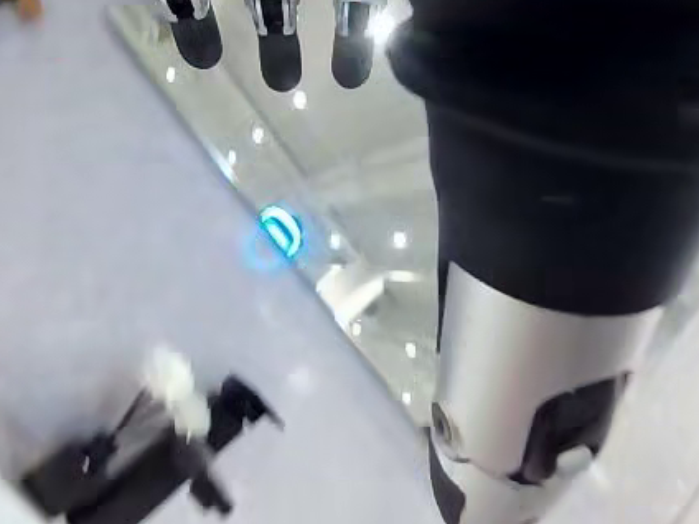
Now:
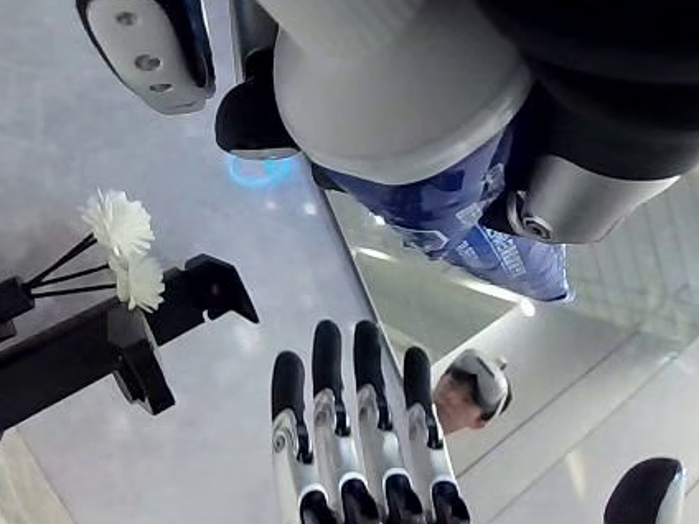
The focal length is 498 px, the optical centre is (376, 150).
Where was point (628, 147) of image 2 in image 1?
on the gripper
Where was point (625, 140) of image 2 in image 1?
on the gripper
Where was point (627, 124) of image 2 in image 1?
on the gripper
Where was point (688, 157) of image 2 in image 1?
on the gripper
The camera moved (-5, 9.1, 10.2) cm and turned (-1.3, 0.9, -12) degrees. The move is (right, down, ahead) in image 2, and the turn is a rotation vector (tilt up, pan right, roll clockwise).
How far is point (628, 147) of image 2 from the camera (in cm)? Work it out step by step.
In image 1: it moves with the camera, so can't triangulate
Depth by eye ≈ 7.2 cm
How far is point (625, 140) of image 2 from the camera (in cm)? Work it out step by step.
In image 1: it moves with the camera, so can't triangulate
Depth by eye ≈ 7.1 cm
